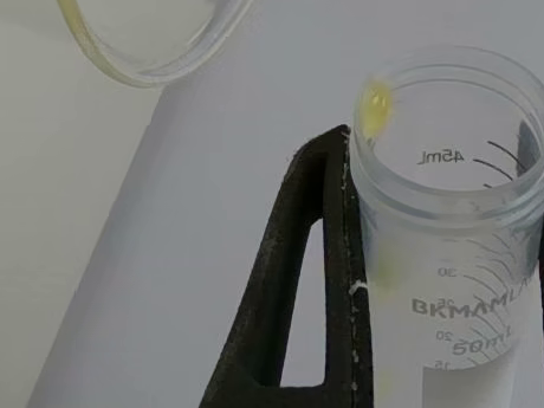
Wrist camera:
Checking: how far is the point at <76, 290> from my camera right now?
38.6 centimetres.
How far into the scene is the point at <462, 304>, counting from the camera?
15.6 centimetres.
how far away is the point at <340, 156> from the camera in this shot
16.4 centimetres.
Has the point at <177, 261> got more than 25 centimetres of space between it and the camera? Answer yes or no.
Yes.
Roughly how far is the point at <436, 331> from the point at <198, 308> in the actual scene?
22.5 centimetres.
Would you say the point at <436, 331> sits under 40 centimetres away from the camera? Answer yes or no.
Yes.
